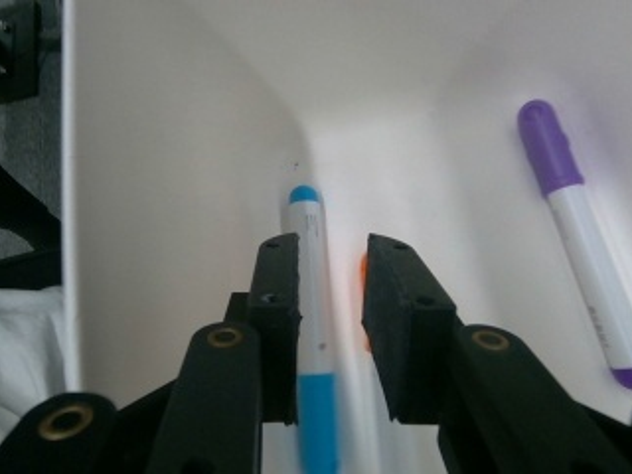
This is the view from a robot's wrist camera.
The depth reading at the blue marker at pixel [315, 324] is 19cm.
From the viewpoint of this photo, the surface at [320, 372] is 19cm away.
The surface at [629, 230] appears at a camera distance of 20cm.
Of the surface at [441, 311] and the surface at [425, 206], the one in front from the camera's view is the surface at [441, 311].
